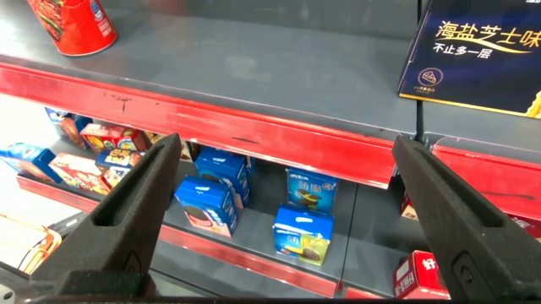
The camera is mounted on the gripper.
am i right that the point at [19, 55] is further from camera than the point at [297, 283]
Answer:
no
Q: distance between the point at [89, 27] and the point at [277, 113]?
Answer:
About 0.240m apart.
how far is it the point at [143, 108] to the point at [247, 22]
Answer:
It comes to 0.176m.
